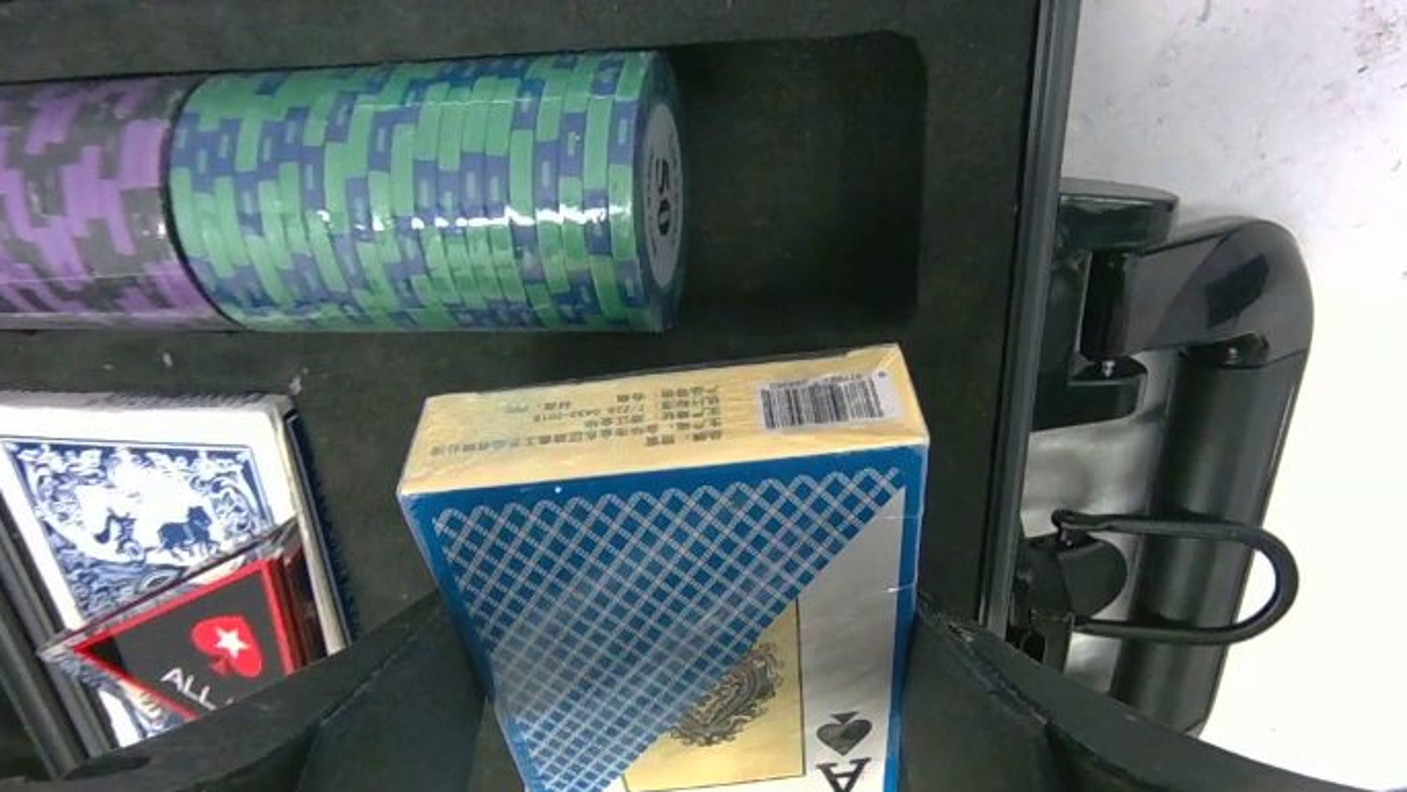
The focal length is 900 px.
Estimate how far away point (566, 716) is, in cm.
14.0
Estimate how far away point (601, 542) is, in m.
0.116
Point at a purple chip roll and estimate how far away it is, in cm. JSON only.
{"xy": [5, 180], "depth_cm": 13.0}
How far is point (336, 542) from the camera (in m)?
0.170
